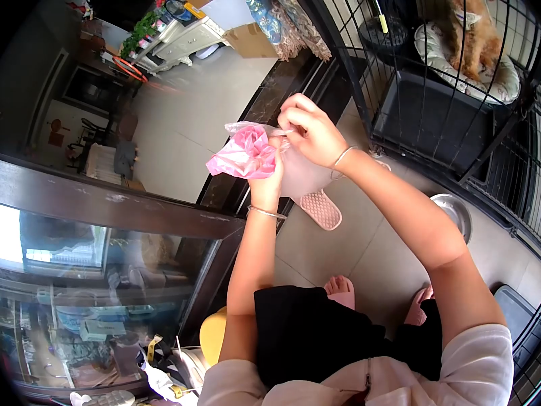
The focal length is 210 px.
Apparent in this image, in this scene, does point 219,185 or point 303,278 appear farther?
point 219,185

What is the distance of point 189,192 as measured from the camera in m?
1.032

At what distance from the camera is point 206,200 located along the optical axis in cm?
94.9

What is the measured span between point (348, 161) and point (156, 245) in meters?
0.924

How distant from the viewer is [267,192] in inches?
11.79

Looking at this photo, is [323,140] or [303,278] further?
[303,278]

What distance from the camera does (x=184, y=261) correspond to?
0.973m

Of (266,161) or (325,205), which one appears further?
(325,205)

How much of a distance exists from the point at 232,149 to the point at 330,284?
498mm

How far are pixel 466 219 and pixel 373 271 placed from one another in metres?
0.338

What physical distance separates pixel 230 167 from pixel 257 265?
155 millimetres

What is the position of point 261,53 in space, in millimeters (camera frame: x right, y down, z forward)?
(-60, -823, 928)

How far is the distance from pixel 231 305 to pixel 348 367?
0.216 meters

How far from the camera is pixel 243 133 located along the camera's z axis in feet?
0.956

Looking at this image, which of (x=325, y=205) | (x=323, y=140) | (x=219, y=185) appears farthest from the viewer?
(x=219, y=185)

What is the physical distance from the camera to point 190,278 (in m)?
0.925

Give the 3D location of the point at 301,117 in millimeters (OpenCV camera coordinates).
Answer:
(39, -111, 251)

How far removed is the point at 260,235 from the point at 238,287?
9.7cm

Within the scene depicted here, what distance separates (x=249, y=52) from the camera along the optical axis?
94.2cm

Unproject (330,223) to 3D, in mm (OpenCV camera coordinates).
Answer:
(193, 66, 652)

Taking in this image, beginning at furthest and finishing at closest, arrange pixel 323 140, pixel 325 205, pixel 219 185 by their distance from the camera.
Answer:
pixel 219 185
pixel 325 205
pixel 323 140

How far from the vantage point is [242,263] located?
1.054 ft

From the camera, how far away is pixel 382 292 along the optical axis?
529mm
